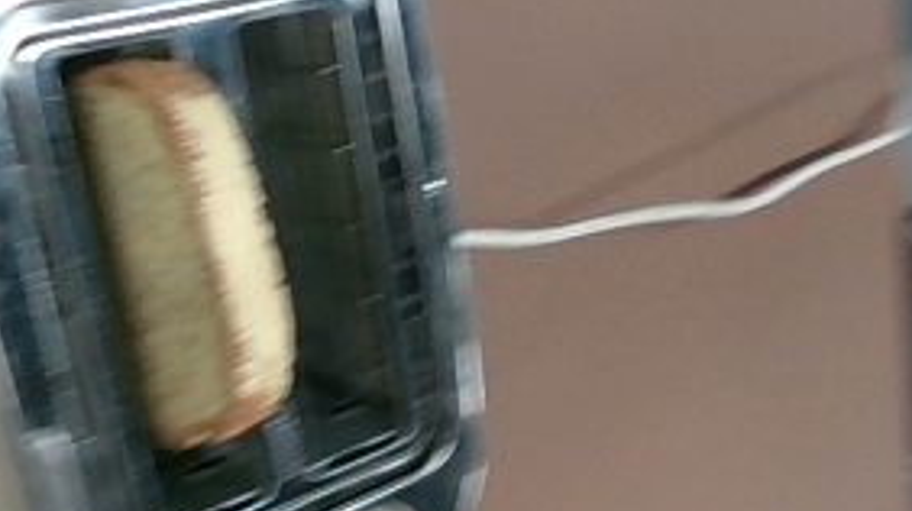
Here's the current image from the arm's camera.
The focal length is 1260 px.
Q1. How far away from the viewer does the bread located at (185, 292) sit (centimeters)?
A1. ~32.1 centimeters

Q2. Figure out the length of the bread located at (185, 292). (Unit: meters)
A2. ~0.100 meters

